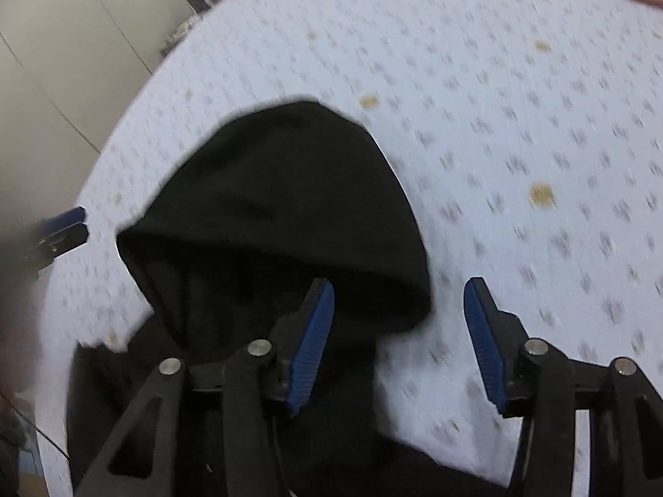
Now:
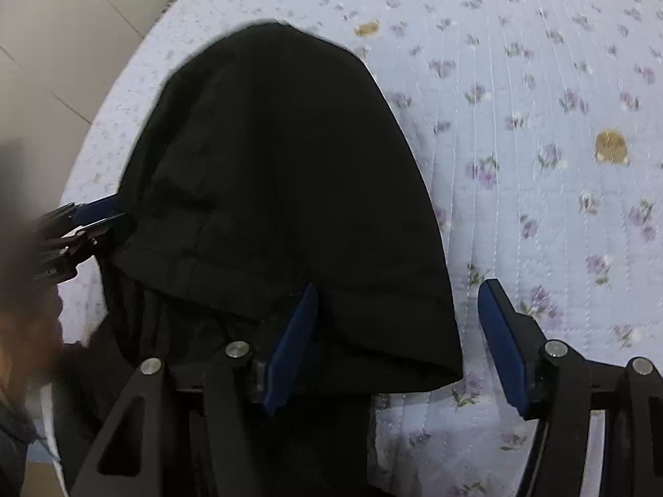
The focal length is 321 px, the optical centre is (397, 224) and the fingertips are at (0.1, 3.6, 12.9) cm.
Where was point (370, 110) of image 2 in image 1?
[377, 170]
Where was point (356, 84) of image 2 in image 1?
[366, 149]
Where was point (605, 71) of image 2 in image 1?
[544, 139]
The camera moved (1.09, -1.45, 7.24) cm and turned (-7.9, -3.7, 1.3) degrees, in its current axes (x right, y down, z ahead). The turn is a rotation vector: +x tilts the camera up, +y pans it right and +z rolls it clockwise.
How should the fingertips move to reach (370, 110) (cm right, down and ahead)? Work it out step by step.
Match in image 1: (377, 170)
Lens distortion: small
Corrected for the turn = (377, 170) rotated by (7.9, 3.7, -1.3) degrees = (396, 124)
Disparity in x = 396 − 370 = 26 px
Pixels from centre = 396 − 397 = -1 px
Depth = (focal length × move right − pixels from centre × move ahead) / disparity = (321 × 1.09 − (-1) × 7.24) / 26 = (349.89 − (-7.24)) / 26 = 357.13 / 26 = 13.7 cm
Right of the camera ≈ -1.2 cm
Down from the camera ≈ -5.1 cm
From the fingertips = (right, down, depth) − fingertips = (-1.2, -5.1, 13.7) − (0.1, 3.6, 12.9) = (-1.3, -8.7, 0.8) cm
If I closed now, would that point be between the fingertips? no
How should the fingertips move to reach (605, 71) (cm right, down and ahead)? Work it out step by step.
Match in image 1: (544, 139)
Lens distortion: too large to triangulate
Depth by eye ≈ 14.0 cm
Right of the camera ≈ 12.0 cm
Down from the camera ≈ -8.8 cm
From the fingertips = (right, down, depth) − fingertips = (12.0, -8.8, 14.0) − (0.1, 3.6, 12.9) = (11.9, -12.4, 1.1) cm
If I closed now, would that point be between the fingertips? no
